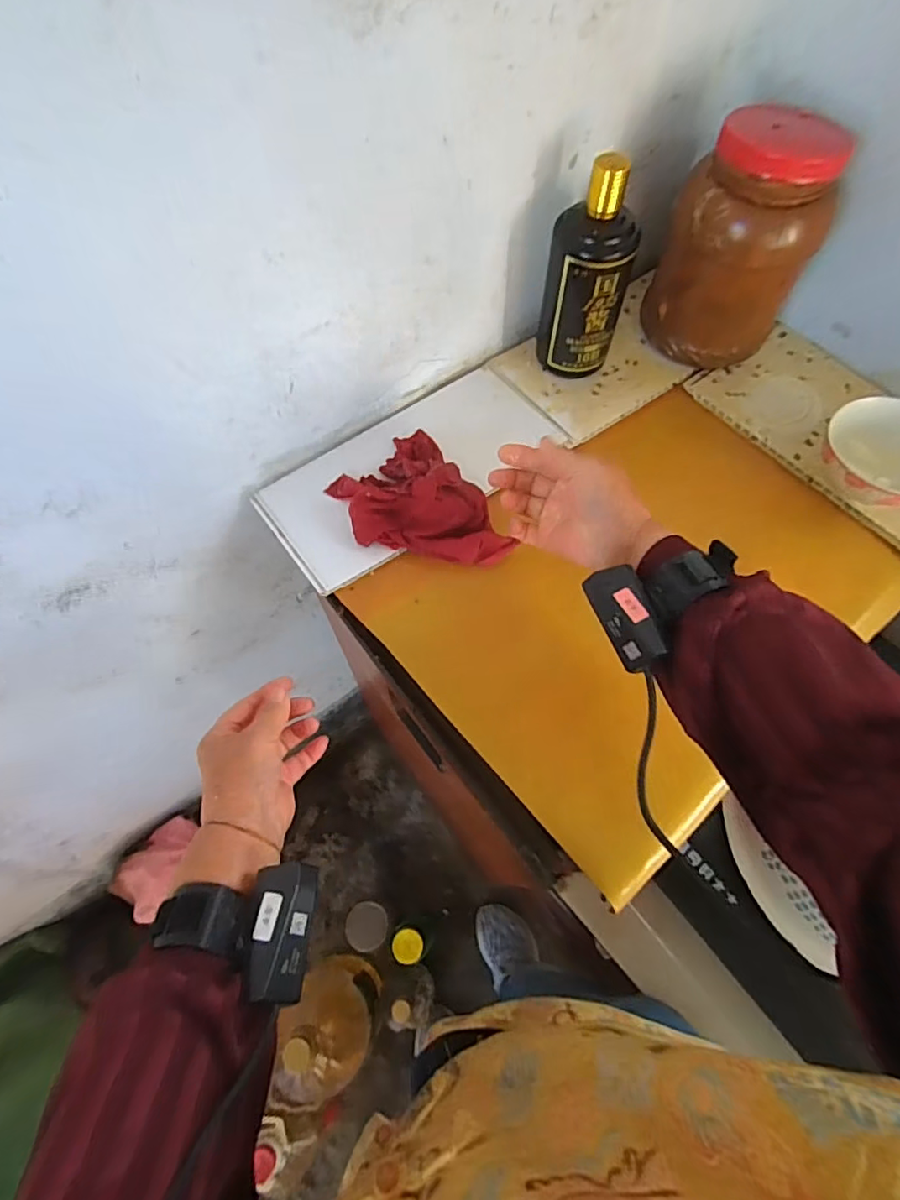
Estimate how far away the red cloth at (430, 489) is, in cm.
53.5
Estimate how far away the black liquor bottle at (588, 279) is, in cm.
55.0
